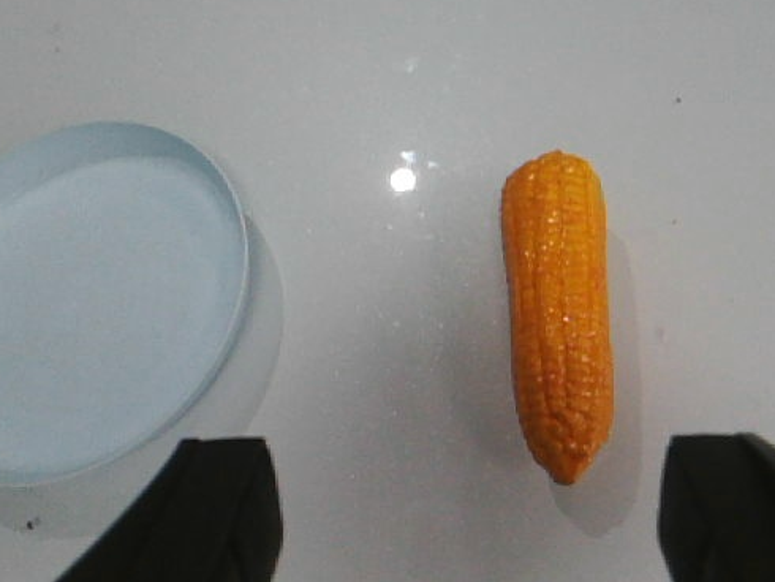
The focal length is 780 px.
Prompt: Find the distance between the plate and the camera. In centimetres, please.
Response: Approximately 39.7 centimetres

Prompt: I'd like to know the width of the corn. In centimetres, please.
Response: Approximately 3.7 centimetres

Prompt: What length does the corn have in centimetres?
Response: Approximately 13.1 centimetres

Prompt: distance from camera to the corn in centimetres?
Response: Approximately 31.1 centimetres

